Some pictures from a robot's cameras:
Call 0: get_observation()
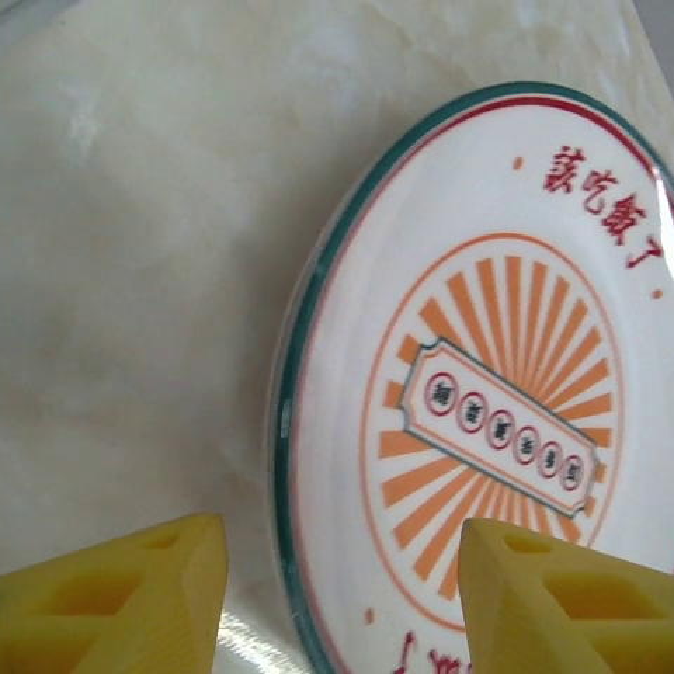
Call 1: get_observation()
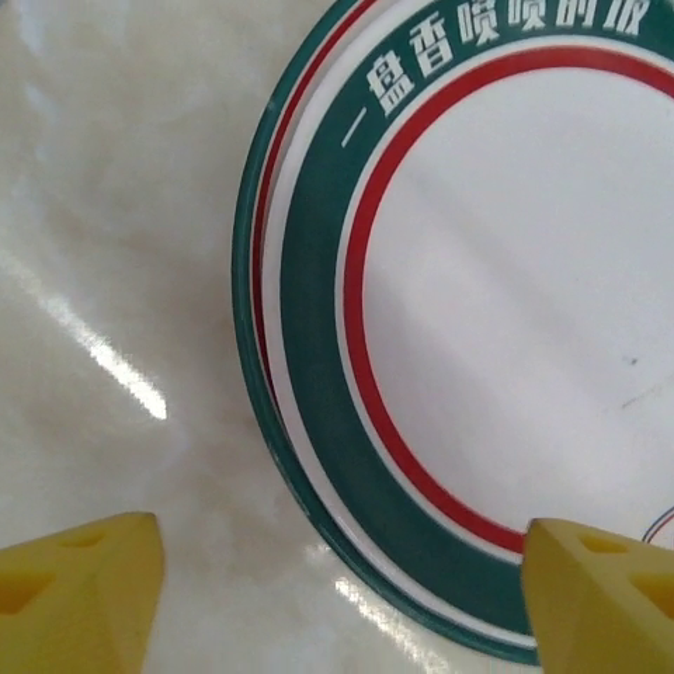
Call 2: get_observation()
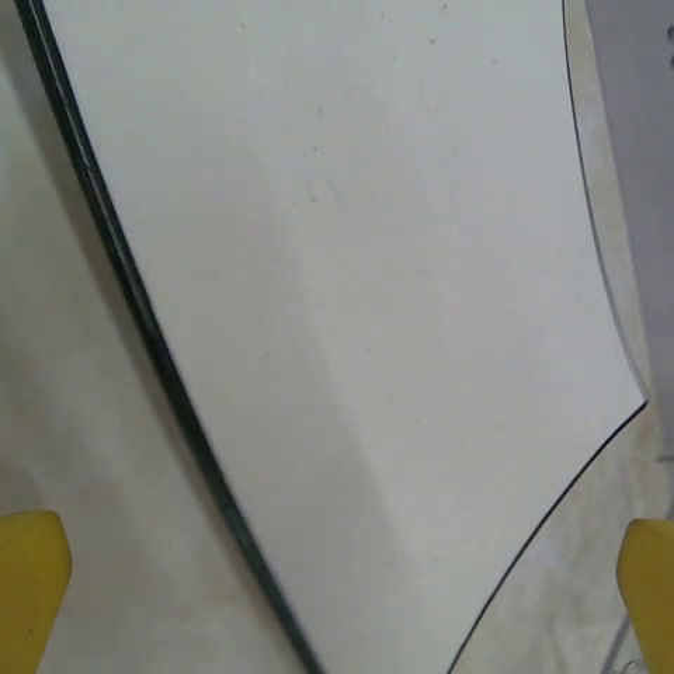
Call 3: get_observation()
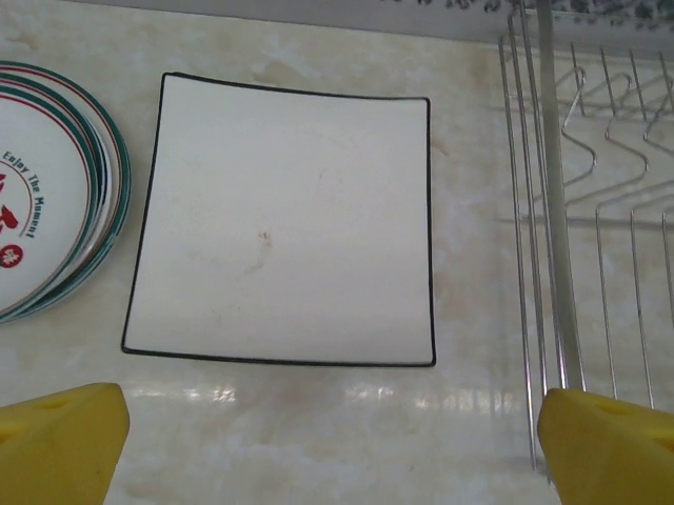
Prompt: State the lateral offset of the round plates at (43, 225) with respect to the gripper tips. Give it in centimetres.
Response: 20.3 left

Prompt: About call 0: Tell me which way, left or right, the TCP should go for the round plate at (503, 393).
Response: right

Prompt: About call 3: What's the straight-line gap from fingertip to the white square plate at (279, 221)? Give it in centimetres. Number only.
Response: 24.5

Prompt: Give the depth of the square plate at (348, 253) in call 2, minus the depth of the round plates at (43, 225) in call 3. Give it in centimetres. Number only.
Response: -11.7

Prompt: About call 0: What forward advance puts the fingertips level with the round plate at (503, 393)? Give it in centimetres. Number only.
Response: 8.8

